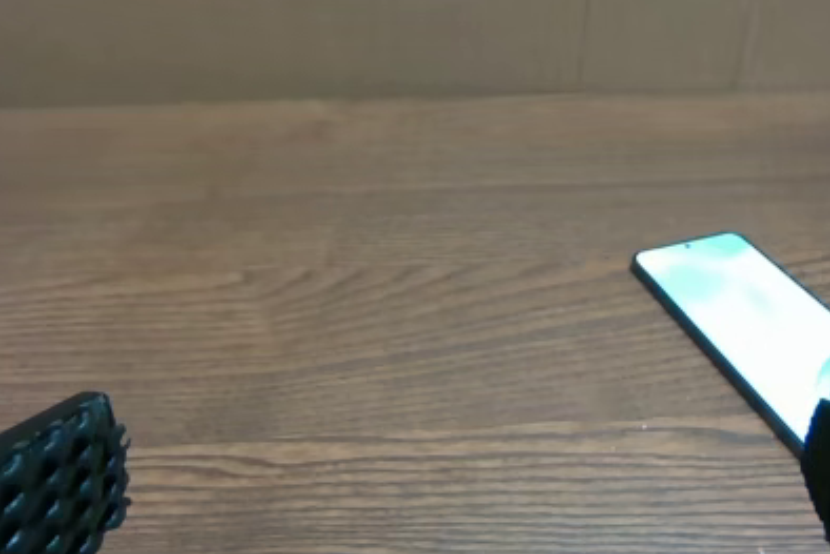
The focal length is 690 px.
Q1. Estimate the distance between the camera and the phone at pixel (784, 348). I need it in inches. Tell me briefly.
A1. Around 13.2 inches.

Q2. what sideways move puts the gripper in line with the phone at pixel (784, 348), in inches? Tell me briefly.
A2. It's 6.4 inches to the right.

